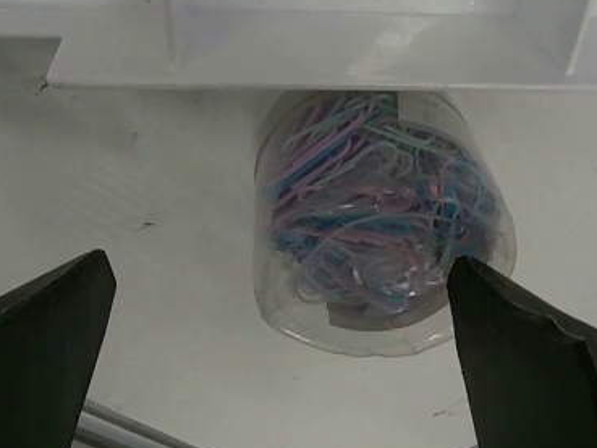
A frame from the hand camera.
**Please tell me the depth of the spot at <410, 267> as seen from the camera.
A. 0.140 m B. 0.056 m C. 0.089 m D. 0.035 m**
A

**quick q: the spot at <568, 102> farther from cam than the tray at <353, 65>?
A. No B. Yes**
B

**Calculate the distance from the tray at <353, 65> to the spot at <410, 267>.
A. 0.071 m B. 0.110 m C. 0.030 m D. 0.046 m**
D

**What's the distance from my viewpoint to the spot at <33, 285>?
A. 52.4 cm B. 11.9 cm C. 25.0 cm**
B

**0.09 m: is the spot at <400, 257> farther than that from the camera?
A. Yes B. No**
A

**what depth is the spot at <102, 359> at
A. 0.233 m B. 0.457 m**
A

